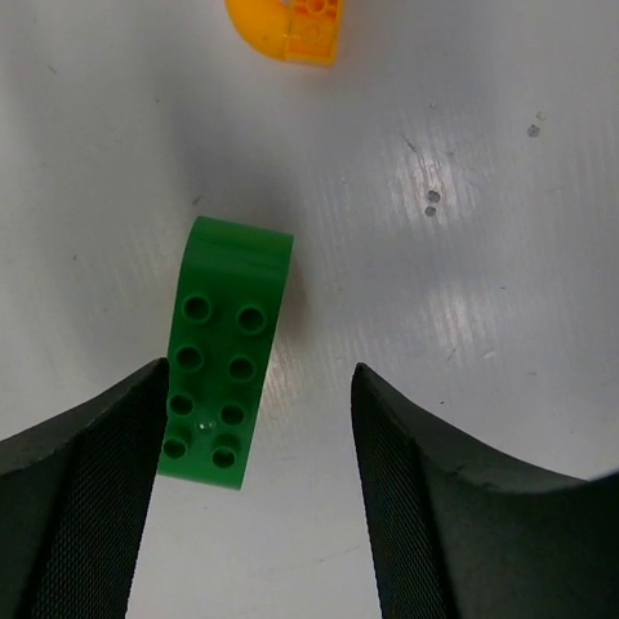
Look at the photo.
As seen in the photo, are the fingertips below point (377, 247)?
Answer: yes
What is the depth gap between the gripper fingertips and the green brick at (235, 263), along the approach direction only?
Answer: ~0.02 meters
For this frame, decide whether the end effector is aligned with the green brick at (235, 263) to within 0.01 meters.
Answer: no
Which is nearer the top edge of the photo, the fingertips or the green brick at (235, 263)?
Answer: the green brick at (235, 263)
